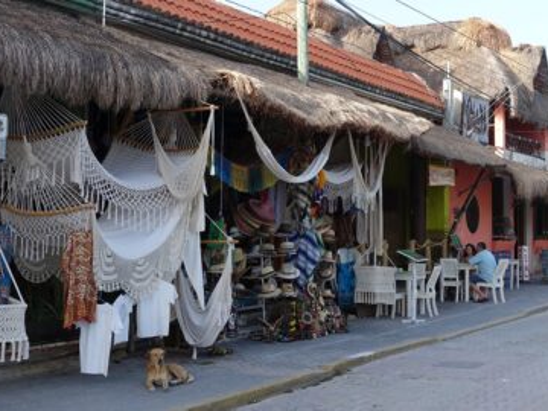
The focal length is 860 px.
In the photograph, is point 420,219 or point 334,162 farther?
point 420,219

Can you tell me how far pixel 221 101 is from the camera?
35.2ft

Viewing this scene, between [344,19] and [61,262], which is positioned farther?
[344,19]

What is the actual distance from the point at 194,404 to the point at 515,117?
19.6 m

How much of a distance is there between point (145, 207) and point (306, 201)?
3920mm

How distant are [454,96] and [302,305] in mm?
10818

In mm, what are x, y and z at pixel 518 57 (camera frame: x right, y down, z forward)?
(7763, -4720, 26992)

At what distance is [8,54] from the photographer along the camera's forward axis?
7.78 meters

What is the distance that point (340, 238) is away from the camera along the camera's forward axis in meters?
15.4

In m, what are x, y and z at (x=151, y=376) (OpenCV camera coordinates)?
(-1.23, 1.72, 8.72)

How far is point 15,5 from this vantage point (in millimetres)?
9693

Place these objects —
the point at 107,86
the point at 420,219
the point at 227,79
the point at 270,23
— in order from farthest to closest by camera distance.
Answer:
the point at 420,219 → the point at 270,23 → the point at 227,79 → the point at 107,86

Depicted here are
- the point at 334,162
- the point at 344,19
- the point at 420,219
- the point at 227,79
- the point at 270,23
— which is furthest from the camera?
the point at 344,19

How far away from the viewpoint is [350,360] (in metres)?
10.7

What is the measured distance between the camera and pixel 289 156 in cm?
1295

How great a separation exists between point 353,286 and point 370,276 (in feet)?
1.23

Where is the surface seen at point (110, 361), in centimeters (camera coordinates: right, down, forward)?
(-190, 181, 1010)

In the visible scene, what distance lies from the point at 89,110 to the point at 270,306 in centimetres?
412

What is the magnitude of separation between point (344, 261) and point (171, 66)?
6036 mm

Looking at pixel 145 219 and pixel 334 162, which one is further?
pixel 334 162

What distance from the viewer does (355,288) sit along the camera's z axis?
1488cm

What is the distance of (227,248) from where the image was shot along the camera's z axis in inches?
431

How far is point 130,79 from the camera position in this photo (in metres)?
8.86
